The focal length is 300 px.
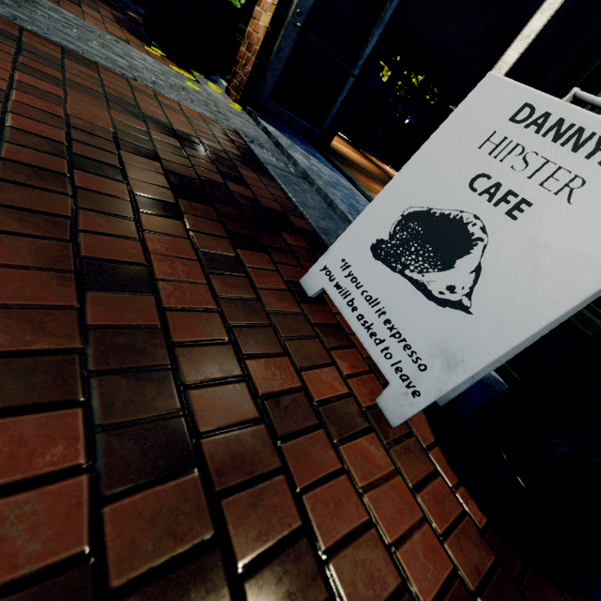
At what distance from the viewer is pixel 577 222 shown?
81cm

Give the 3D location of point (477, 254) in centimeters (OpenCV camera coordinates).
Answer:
(56, -15, 95)

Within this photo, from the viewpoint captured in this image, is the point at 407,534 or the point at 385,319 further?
the point at 385,319

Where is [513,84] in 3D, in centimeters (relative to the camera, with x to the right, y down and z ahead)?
(68, -69, 97)

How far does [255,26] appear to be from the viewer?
3.59m

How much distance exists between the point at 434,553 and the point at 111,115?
2.40 meters

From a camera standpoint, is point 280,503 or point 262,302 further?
point 262,302

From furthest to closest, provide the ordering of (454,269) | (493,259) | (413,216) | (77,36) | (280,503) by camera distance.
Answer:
1. (77,36)
2. (413,216)
3. (454,269)
4. (493,259)
5. (280,503)

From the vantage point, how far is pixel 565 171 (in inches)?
33.2

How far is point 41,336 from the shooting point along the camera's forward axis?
2.20 ft

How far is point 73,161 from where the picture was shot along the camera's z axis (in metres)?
1.21

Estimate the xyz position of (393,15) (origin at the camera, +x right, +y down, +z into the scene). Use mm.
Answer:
(1161, -3542, 3734)

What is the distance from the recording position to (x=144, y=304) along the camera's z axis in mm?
876

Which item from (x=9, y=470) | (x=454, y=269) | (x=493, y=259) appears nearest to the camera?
(x=9, y=470)

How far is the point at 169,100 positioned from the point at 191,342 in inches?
102

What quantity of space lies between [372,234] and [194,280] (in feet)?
2.31

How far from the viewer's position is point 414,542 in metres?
0.79

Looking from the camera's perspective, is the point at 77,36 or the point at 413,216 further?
the point at 77,36

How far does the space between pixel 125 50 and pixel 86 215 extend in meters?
2.90

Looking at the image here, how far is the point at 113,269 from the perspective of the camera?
0.92m

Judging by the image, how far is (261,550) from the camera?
0.60 m

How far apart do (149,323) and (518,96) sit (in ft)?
4.35

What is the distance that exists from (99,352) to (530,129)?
1.36m
